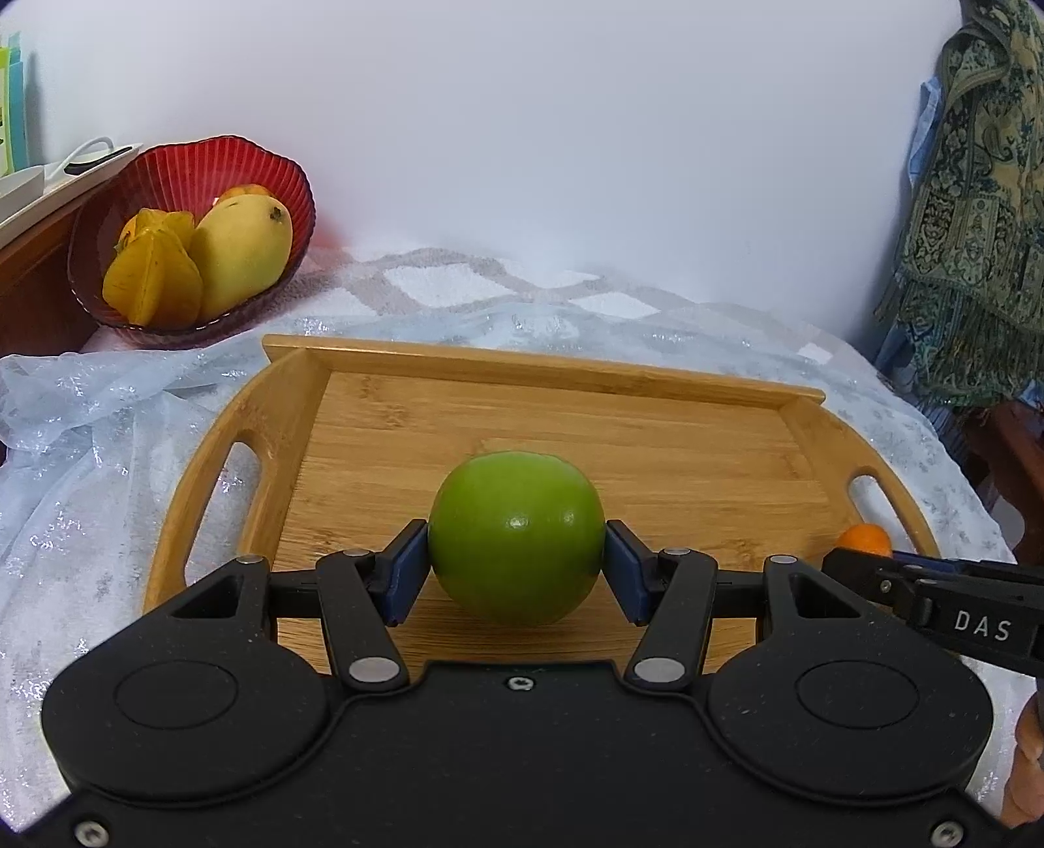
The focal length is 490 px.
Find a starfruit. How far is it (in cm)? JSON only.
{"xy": [154, 280], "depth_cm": 23.8}
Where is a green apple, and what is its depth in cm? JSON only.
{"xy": [516, 535], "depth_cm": 12.4}
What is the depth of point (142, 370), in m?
0.222
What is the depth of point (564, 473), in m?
0.139
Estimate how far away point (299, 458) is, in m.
0.216
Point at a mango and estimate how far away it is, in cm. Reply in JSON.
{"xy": [242, 248], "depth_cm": 27.7}
